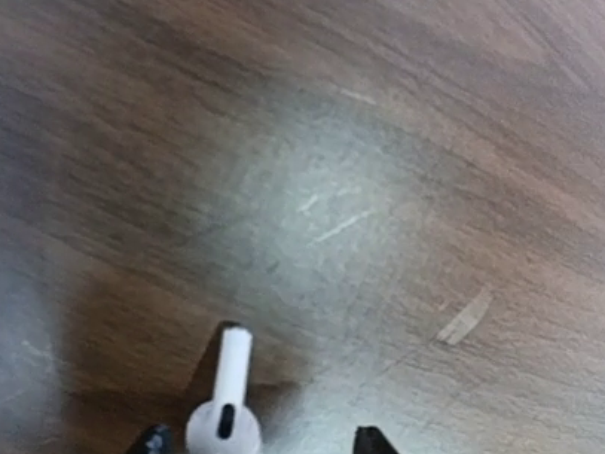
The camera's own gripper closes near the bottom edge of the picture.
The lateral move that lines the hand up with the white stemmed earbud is one centimetre to the left.
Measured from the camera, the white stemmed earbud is ten centimetres away.
